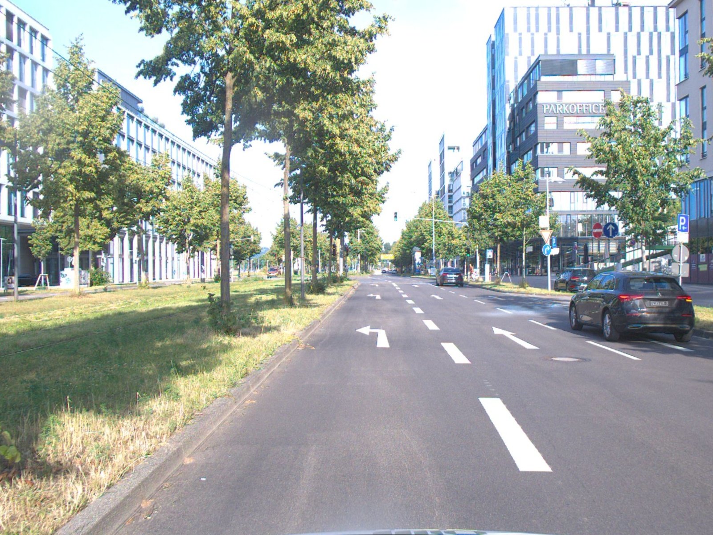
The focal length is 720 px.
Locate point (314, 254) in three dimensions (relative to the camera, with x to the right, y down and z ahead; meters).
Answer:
(-1.95, -0.58, 33.93)

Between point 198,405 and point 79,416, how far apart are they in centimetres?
105

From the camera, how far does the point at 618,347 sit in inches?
548

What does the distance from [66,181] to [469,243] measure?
4217 centimetres

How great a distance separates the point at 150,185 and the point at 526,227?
22.9 meters

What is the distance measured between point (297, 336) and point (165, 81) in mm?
5471

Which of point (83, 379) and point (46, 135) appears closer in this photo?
point (83, 379)

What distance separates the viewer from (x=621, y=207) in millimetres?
23448

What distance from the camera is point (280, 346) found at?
12.2 metres

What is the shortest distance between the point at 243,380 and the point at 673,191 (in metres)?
18.2

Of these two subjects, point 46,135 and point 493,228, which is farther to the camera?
point 493,228

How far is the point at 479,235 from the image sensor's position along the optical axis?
6215 cm

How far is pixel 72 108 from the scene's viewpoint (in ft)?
114

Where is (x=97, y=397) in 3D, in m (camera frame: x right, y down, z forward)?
(-2.66, 1.27, 7.55)

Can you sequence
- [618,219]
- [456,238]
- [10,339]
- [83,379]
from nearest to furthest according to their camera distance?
[83,379] < [10,339] < [618,219] < [456,238]

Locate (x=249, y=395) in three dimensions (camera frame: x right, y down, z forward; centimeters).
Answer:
(-121, 138, 824)

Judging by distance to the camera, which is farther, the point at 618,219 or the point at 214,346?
the point at 618,219

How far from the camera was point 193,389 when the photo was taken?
7842 millimetres

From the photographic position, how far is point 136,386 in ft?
26.7

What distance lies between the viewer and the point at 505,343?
1435 centimetres

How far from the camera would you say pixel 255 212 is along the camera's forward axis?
5838 cm

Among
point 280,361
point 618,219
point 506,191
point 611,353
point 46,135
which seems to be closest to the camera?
point 280,361

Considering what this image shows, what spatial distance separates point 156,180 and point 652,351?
35.3 m
